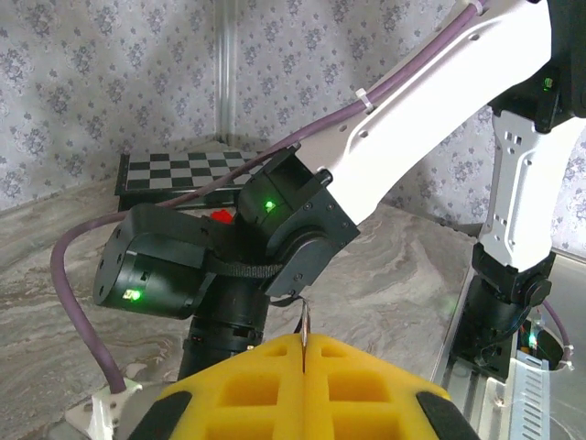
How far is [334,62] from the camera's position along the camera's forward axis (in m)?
0.819

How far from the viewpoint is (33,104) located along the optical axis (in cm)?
62.0

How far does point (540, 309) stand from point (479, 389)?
0.717 feet

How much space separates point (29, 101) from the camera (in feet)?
2.011

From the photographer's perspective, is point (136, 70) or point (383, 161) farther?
point (136, 70)

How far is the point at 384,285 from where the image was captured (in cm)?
57.1

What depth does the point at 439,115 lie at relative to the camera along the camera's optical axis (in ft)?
0.811

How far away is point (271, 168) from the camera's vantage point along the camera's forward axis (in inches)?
10.52

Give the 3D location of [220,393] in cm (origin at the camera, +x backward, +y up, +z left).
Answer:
(-6.6, -3.2, 1.4)

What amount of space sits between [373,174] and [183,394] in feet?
0.683

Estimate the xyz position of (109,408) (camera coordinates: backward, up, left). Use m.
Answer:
(-0.199, -0.105, 0.105)

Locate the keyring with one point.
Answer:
(304, 323)

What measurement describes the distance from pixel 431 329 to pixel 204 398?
0.503 metres

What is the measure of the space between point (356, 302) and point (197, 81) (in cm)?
70.5

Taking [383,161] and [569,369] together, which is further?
[569,369]

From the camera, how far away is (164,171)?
722 mm

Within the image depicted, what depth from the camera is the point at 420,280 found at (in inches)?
23.26
